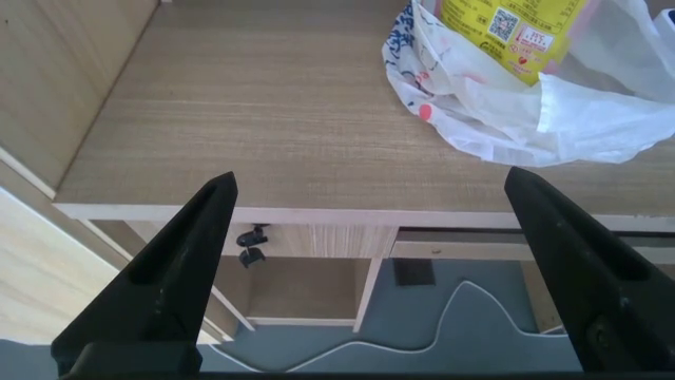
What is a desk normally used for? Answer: Working, writing or holding things
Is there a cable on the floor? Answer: Yes, a white one
Need the farther of the spot at pixel (17, 288) and the spot at pixel (123, 236) from the camera. Answer: the spot at pixel (17, 288)
Estimate how far from the lens the shopping bag at (506, 95) is. Answer: 246 mm
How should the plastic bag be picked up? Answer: Gather its loose top edges and lift gently so the contents don't spill out.
